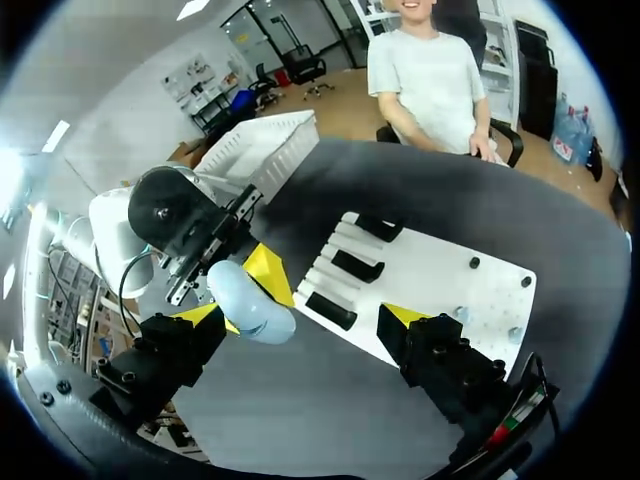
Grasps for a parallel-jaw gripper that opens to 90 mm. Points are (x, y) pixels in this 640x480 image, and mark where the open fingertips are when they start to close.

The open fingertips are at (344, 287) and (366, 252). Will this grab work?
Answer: Yes

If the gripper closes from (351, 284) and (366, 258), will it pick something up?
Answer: Yes

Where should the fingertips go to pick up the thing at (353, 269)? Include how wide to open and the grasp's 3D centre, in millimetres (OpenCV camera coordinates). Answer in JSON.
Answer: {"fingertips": [[352, 286], [368, 256]], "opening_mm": 43, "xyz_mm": [63, 46, 249]}

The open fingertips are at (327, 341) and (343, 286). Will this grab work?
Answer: Yes

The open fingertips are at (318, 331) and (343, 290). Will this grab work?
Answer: Yes

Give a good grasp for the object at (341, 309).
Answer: [[326, 328], [344, 298]]

